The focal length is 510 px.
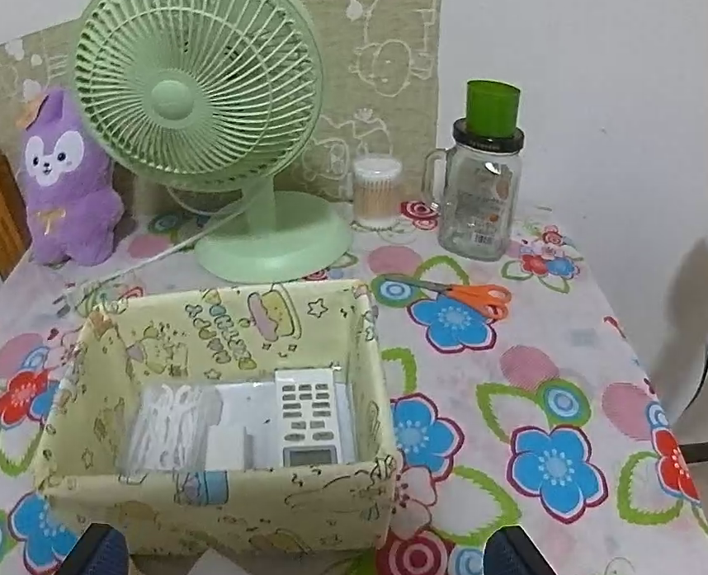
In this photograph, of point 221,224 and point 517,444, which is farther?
point 221,224

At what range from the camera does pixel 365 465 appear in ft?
0.76

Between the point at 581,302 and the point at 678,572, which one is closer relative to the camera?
the point at 678,572

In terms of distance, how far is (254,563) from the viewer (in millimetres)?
280

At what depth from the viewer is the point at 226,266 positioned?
526 millimetres

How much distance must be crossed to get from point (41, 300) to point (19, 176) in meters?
0.22

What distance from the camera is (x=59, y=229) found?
52.6cm

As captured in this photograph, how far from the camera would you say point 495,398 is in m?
0.39

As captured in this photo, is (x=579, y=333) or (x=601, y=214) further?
(x=601, y=214)

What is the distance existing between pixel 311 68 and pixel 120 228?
39.1 cm

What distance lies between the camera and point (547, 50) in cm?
54.5

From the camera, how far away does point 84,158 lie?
20.17 inches

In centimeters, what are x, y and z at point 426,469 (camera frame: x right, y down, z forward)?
(5.3, 12.6, 33.9)

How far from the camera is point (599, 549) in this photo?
28.4 centimetres

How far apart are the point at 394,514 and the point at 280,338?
0.486 feet

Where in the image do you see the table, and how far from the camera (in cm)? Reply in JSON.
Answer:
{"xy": [597, 359], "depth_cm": 43.0}

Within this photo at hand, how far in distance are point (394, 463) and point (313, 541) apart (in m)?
0.08

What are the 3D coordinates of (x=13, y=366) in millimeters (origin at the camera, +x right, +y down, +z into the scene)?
(-340, 65, 424)
